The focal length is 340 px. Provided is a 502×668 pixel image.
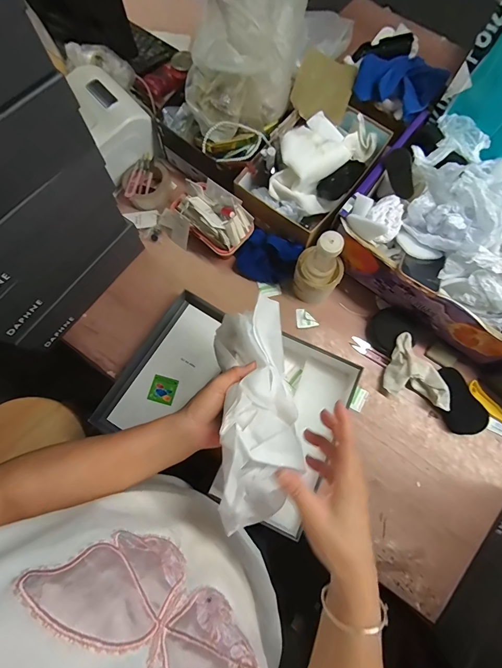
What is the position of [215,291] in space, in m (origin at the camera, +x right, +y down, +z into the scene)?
(-0.078, -0.093, 0.733)

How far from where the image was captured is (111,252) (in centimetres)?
63.8

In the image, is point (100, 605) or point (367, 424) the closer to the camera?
point (100, 605)

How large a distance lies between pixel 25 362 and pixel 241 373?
5.340 feet

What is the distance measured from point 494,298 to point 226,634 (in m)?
0.562

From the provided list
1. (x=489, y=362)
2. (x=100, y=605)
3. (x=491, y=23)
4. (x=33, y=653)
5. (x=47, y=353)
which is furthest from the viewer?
(x=47, y=353)

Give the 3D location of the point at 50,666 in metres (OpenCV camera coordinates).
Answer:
(-0.108, 0.180, 0.181)

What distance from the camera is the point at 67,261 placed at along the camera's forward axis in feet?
1.831

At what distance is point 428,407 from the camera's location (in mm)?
656

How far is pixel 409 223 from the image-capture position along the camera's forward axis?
0.616m

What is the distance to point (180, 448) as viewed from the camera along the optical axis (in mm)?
400

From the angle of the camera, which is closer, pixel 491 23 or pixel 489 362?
pixel 491 23

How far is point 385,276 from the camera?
61.5 cm

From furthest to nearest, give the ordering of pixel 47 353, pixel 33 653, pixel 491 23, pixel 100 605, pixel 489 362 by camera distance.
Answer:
1. pixel 47 353
2. pixel 489 362
3. pixel 491 23
4. pixel 100 605
5. pixel 33 653

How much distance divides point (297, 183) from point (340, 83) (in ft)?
0.809

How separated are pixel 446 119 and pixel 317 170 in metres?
0.257

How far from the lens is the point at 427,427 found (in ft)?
2.107

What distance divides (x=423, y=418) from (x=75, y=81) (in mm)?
952

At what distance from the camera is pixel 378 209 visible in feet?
1.902

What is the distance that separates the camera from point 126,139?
2.173 ft

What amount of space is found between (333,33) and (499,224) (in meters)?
0.549

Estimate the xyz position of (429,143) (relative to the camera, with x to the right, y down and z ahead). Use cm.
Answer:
(31.3, -33.5, 59.0)

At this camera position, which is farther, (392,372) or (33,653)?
(392,372)
